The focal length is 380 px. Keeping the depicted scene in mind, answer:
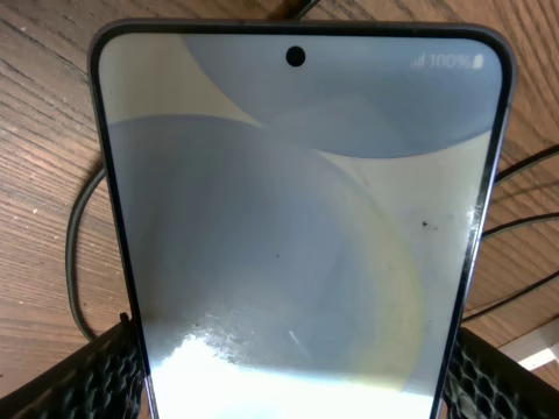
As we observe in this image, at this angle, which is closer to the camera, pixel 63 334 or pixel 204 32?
pixel 204 32

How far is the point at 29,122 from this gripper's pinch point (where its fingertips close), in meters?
0.14

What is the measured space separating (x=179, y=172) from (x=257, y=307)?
34 millimetres

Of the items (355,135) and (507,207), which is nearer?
(355,135)

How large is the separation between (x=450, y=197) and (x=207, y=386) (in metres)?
0.07

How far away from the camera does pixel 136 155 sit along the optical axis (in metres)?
0.07

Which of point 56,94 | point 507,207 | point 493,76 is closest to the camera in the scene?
point 493,76

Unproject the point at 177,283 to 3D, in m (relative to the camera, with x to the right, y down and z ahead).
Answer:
(-0.022, 0.016, 0.084)

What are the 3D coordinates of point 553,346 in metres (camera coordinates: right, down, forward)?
(0.304, 0.152, 0.400)

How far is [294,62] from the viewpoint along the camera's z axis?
6.3 cm

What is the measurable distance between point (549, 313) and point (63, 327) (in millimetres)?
464

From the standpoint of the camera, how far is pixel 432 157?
67 mm

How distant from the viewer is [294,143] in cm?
6.9

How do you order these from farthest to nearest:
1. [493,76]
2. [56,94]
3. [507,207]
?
[507,207]
[56,94]
[493,76]

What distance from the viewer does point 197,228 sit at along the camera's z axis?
0.08m

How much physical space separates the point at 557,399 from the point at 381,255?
0.120ft

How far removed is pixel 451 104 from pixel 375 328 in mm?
50

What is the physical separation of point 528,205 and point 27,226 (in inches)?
11.89

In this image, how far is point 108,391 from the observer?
0.257ft

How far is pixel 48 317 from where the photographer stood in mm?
246

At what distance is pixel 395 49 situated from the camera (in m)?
0.06

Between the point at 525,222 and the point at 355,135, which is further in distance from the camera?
the point at 525,222

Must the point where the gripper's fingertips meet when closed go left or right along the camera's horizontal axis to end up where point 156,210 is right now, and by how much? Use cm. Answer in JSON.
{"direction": "left", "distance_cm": 2.8}

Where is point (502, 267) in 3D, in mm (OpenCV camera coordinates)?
(187, 48, 305)

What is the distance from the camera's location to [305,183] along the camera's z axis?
0.235 feet

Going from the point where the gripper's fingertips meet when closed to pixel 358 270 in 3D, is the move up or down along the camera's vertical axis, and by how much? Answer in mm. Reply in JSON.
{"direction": "up", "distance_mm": 21}

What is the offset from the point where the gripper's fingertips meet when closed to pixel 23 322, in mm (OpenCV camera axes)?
(-166, 38, 152)
